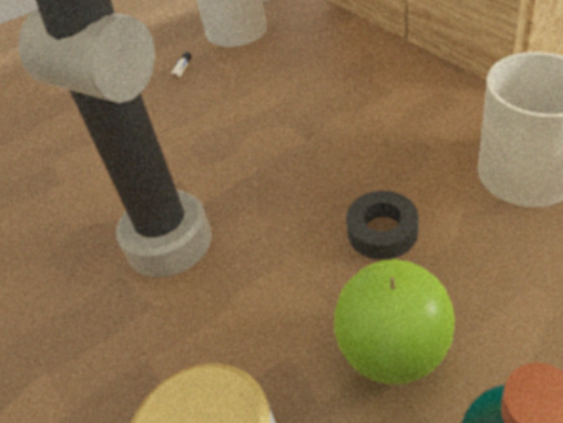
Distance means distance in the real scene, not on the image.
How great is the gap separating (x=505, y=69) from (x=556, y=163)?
93 mm

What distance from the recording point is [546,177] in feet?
1.556

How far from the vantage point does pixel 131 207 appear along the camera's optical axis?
0.475 metres

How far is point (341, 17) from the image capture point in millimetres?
758

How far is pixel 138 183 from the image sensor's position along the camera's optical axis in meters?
0.454

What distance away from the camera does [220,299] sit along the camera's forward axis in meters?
0.491

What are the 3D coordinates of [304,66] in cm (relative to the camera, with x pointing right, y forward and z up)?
(2.6, 69.3, 16.8)

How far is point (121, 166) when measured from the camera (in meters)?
0.441

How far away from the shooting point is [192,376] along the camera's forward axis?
0.312 meters

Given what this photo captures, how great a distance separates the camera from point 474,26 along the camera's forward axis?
596 millimetres

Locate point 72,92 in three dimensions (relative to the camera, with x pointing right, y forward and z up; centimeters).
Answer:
(-13.2, 40.1, 7.7)

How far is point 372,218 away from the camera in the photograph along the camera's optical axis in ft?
1.702

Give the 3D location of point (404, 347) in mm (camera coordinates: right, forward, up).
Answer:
(75, 370, -82)
